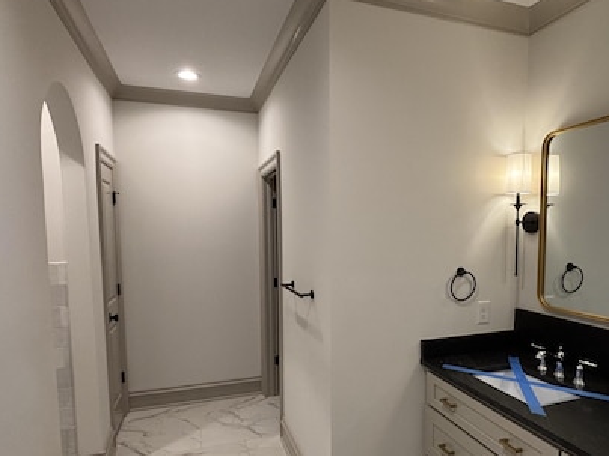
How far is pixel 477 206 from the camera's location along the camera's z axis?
219 centimetres

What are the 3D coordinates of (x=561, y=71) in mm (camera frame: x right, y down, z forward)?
(1302, -781, 2079)

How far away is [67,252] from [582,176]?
2.86 m

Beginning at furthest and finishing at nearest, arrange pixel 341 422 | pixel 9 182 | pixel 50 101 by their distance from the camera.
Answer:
pixel 50 101 → pixel 341 422 → pixel 9 182

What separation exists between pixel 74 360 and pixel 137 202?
1456 millimetres

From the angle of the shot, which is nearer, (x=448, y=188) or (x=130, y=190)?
(x=448, y=188)

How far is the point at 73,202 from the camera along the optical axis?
8.80 ft

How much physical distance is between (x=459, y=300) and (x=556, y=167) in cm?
84

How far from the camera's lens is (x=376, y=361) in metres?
2.03

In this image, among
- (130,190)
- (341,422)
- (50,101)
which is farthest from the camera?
(130,190)

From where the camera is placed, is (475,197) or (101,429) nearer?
(475,197)

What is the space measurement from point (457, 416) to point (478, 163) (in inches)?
50.6

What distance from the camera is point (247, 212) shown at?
13.0ft

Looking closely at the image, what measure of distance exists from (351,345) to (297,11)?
68.1 inches

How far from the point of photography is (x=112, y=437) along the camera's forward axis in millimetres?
2948

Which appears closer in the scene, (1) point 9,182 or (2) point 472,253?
(1) point 9,182

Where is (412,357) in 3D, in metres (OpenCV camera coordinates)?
(0.57, 0.67, 2.08)

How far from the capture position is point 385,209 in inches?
80.8

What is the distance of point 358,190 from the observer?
6.61ft

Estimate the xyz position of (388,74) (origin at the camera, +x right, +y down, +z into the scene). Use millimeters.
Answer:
(414, -723, 2059)

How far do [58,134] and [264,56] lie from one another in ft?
4.36

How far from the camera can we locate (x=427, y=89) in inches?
83.2

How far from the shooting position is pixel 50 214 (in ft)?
9.17
